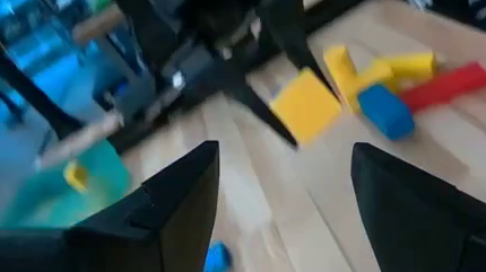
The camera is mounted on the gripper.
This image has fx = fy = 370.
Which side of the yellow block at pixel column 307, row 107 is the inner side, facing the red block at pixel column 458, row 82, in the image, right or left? Right.
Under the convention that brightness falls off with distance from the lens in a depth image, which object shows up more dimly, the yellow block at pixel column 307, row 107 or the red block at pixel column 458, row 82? The red block.
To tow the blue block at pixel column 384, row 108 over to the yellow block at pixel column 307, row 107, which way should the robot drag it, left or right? Left.
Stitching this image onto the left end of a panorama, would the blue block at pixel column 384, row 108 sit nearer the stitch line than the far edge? Yes.
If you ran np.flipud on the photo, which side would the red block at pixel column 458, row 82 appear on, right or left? Right.
